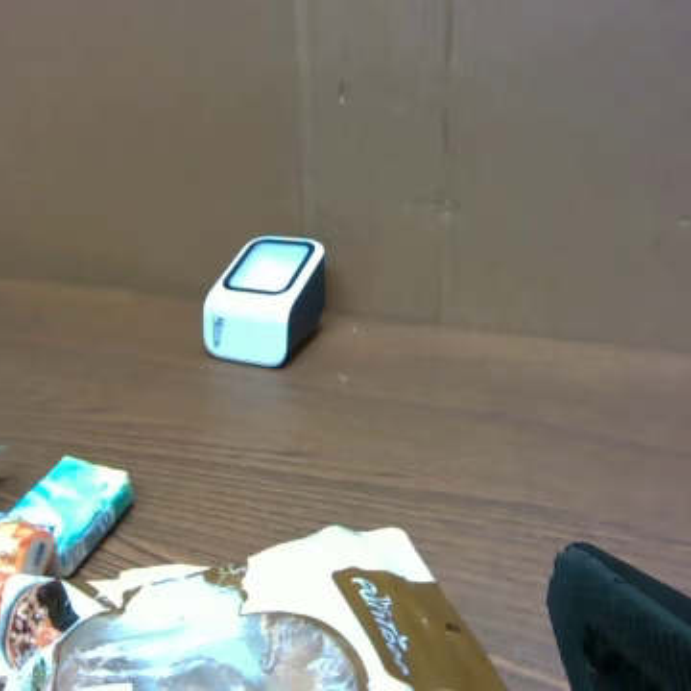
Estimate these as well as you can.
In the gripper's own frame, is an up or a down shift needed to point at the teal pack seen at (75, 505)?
Move the gripper down.
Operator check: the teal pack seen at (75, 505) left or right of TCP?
Left, no doubt.
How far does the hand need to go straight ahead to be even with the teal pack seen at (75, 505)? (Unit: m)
About 0.22m.
